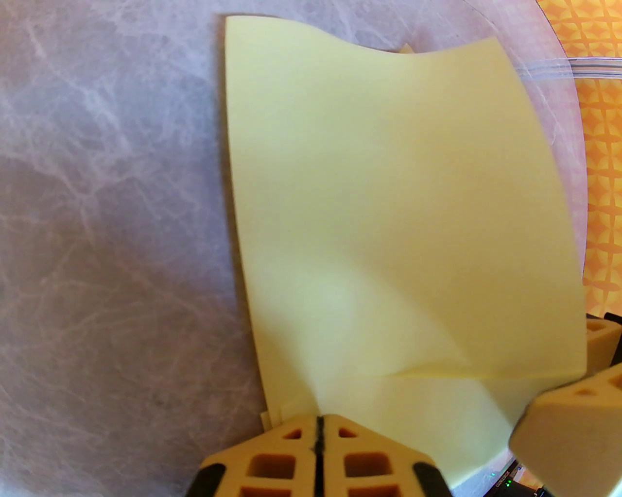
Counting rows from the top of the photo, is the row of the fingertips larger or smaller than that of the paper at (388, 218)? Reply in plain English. The row number is larger for the fingertips.
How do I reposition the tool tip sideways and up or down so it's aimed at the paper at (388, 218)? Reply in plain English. Go 2.9 centimeters to the right and 5.2 centimeters up.
